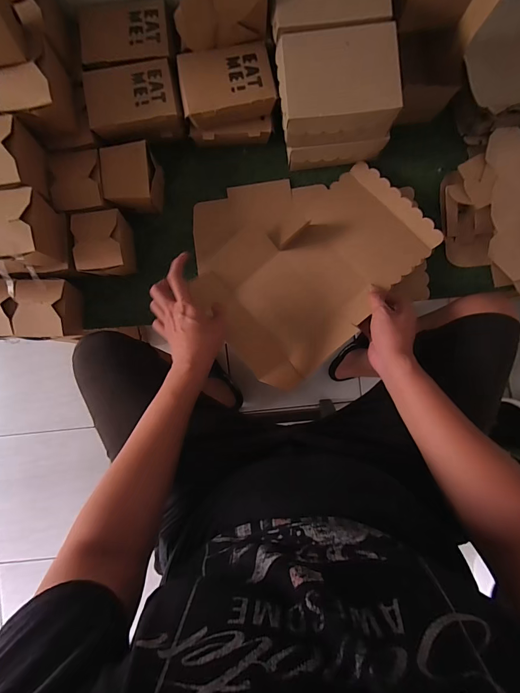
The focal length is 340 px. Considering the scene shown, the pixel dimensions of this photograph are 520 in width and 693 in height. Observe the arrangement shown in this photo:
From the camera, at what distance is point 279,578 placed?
0.285 metres

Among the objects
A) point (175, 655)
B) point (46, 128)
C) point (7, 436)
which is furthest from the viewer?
point (7, 436)

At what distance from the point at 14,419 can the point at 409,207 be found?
4.373 feet

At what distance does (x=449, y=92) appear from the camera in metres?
0.584

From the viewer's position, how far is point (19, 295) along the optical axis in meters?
0.562

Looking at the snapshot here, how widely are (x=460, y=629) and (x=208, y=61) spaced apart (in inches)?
29.36

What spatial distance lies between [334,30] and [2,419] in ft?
4.491

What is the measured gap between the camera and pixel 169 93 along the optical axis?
55.4 cm

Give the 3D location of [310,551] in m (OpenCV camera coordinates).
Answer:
(0.046, 0.184, 0.305)

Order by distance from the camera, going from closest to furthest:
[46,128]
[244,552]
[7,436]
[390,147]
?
[244,552]
[46,128]
[390,147]
[7,436]

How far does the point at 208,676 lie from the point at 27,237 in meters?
0.551

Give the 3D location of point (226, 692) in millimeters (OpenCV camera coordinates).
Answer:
(-18, 188, 184)

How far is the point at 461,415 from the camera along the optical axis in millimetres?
413

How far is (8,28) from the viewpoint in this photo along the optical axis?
0.442m

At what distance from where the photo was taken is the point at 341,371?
0.990m

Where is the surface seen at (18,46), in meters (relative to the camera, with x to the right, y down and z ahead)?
(-0.329, -0.410, 0.463)

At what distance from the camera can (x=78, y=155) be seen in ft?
1.923

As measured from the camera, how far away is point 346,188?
63.8 centimetres

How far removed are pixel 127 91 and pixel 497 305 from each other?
70.9cm

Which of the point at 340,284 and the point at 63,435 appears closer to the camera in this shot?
the point at 340,284

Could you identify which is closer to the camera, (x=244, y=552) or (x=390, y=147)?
(x=244, y=552)

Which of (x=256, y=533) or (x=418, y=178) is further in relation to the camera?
(x=418, y=178)

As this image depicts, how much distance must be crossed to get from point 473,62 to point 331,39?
29.3cm
